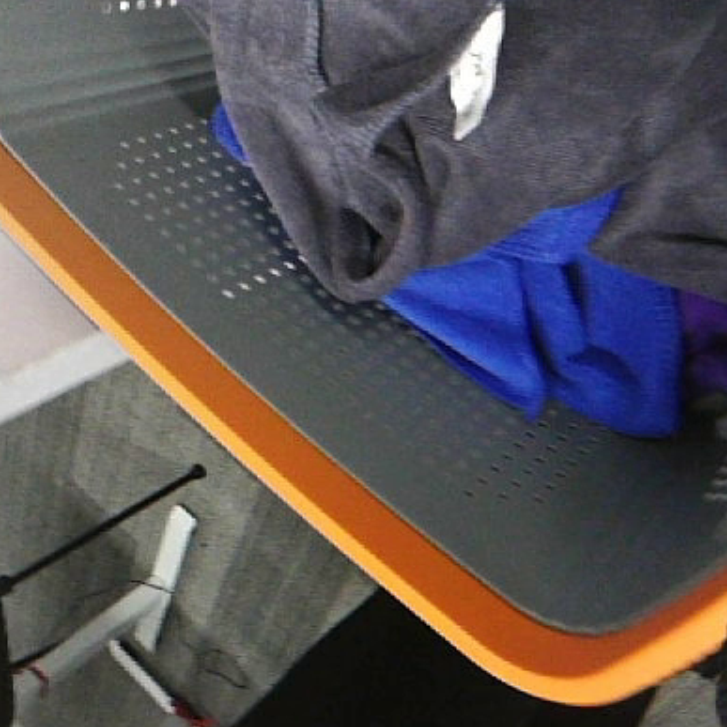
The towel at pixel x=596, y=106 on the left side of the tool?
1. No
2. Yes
1. No
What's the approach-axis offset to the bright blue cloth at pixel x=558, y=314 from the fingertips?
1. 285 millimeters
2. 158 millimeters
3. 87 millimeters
1. 285 millimeters
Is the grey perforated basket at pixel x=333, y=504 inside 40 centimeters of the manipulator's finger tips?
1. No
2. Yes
2. Yes
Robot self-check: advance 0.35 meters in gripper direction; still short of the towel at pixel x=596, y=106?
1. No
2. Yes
1. No
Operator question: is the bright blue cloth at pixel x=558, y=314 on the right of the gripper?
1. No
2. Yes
2. Yes
